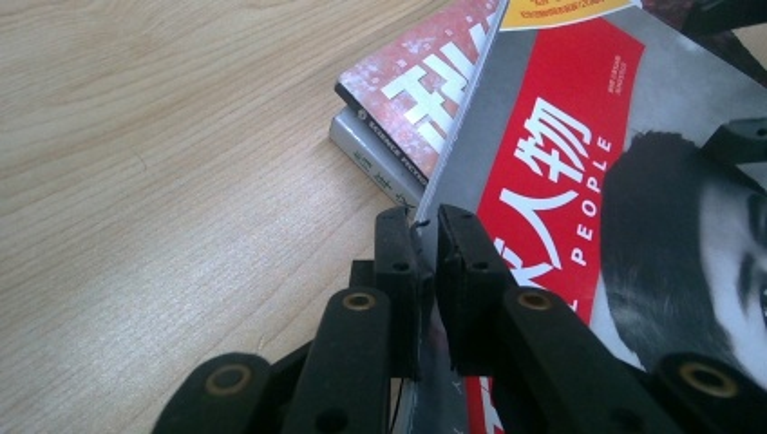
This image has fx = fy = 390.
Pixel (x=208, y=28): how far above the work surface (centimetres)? 0.0
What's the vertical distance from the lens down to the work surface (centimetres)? 14.7
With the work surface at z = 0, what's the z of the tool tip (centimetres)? 4.2
